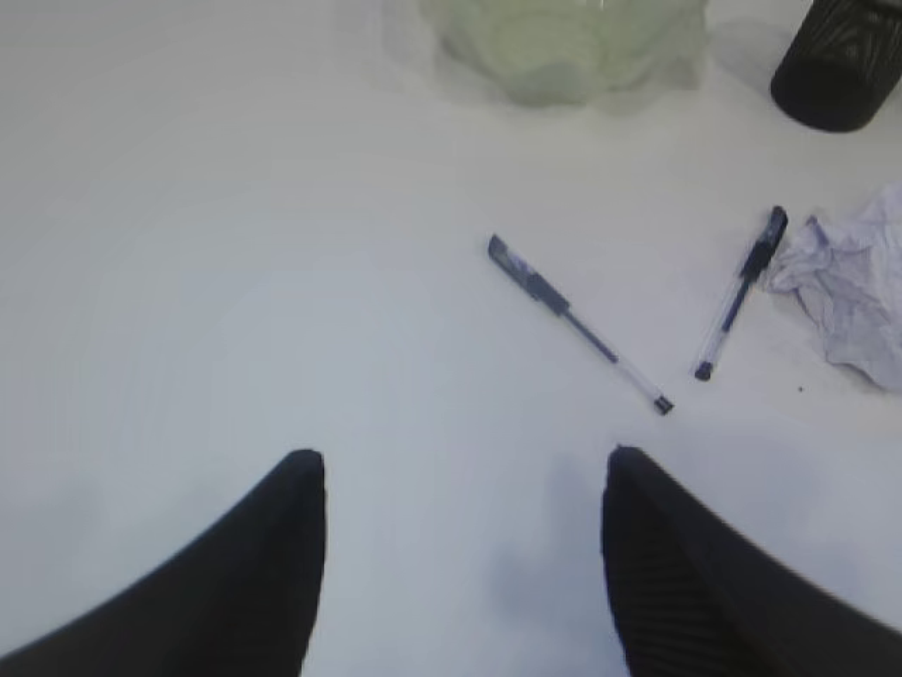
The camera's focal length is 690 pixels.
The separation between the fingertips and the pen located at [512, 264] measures 12.6 in.
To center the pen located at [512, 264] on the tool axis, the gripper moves 1.3 in right and 2.1 in down.
